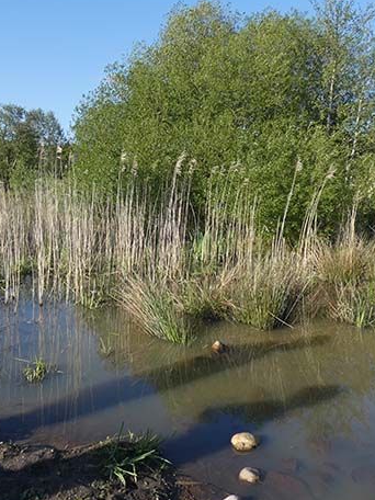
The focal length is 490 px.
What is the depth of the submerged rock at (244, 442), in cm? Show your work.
Endpoints: (230, 442), (258, 442)
True size ≈ 21.4 cm
Size in the image = 258 − 230 = 28 px
Depth = focal length × true size / size in the image = 490 × 21.4 / 28 = 374.5 cm
